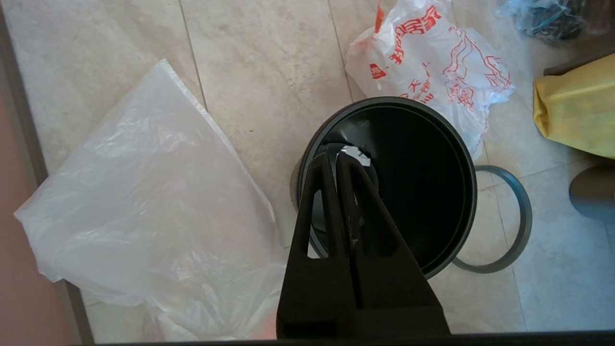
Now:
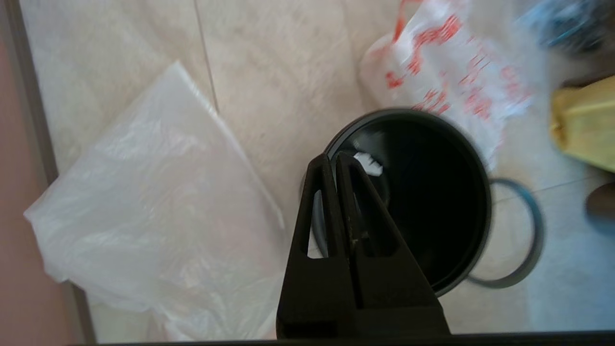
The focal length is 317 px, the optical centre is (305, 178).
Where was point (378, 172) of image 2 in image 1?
[367, 164]
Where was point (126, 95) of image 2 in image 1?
[113, 94]
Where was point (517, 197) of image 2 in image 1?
[504, 183]
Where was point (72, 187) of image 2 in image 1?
[62, 186]
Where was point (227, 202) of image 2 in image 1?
[217, 196]
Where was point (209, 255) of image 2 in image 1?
[201, 248]
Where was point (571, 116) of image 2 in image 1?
[554, 102]
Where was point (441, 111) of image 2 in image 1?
[426, 101]
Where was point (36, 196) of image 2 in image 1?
[26, 197]
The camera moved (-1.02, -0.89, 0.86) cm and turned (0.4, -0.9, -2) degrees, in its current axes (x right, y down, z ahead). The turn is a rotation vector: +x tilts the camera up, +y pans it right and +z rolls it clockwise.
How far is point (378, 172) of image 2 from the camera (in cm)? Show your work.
Match in image 1: (367, 164)
Lens distortion: small
Without the rotation = (367, 164) rotated by (-0.4, 0.9, 2) degrees = (373, 168)
Shift in x = 373 - 378 = -5 px, too small to triangulate
Estimated depth ≈ 66.6 cm
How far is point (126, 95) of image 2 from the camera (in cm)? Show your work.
Match in image 1: (113, 94)
Lens distortion: small
Without the rotation = (113, 94) rotated by (-0.4, 0.9, 2) degrees = (123, 91)
Shift in y = 91 - 95 = -4 px, too small to triangulate
Estimated depth ≈ 59.3 cm
